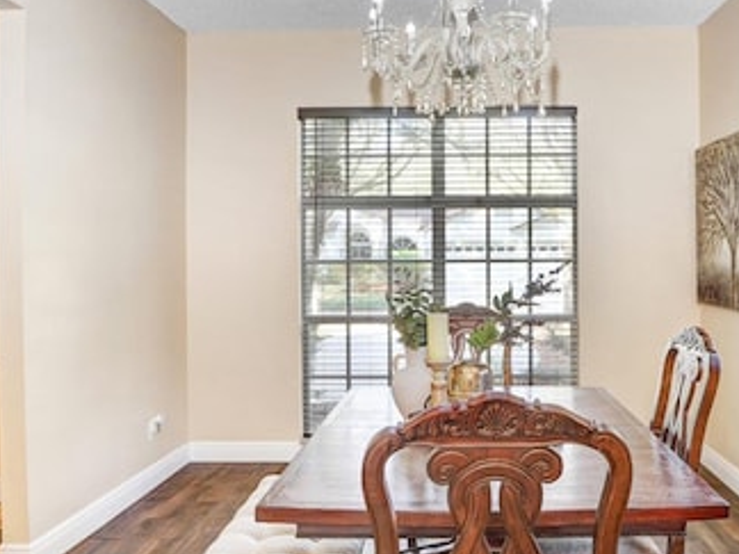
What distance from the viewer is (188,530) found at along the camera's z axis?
3685 mm

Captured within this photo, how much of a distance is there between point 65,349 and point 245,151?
180cm

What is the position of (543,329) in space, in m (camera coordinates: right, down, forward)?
(1.16, 0.34, 4.53)

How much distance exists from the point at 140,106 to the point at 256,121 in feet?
2.54

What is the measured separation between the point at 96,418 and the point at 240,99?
7.13ft

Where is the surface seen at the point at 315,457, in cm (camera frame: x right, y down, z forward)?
(-15, 55, 222)

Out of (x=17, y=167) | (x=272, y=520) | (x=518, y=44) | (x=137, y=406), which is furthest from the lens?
(x=137, y=406)

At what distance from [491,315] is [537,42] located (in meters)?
1.16

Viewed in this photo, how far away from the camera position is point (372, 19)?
101 inches

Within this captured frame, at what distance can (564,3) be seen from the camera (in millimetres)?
3935

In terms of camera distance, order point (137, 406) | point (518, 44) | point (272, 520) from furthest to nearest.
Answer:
point (137, 406) → point (518, 44) → point (272, 520)

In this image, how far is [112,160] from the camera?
3.90 m

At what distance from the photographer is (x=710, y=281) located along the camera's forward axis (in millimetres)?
4030

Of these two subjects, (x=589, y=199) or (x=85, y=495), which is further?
(x=589, y=199)

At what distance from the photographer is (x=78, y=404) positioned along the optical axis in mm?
3618

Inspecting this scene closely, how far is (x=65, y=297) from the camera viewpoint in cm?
350

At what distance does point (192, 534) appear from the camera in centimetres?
362

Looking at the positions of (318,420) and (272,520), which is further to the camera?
(318,420)

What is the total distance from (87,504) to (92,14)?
242 cm

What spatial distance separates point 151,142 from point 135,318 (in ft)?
3.39

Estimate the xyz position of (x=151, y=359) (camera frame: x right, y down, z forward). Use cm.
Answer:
(-125, 48, 437)

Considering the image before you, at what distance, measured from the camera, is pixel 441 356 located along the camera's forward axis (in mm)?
2496

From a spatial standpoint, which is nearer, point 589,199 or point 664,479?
point 664,479
